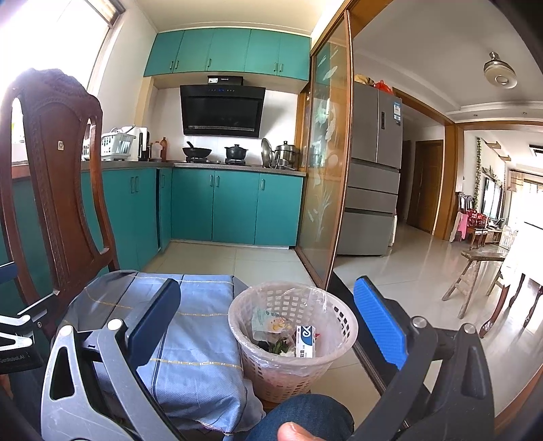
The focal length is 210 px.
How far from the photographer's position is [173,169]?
1.81m

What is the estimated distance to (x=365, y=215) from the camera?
197.2 cm

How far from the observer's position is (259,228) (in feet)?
6.75

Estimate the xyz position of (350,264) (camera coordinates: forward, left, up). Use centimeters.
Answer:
(191.4, -80.0, -43.4)

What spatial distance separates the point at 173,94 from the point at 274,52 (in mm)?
1325

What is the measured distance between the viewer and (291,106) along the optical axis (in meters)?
2.32

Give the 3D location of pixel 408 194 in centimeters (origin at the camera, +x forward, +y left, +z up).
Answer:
(433.6, -345.9, 64.0)

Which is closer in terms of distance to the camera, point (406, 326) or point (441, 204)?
point (406, 326)

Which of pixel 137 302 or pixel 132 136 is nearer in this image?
pixel 137 302

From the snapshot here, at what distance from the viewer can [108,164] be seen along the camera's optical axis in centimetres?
78.3

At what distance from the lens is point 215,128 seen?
2181 mm

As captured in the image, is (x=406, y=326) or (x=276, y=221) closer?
(x=406, y=326)

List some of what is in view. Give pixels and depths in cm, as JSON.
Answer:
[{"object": "bin", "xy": [294, 343], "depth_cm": 44.5}]

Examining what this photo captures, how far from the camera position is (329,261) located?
4.328ft

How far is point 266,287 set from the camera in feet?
1.71

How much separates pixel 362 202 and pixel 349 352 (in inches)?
58.68

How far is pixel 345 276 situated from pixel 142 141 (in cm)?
193.6

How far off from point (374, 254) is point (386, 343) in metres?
2.36
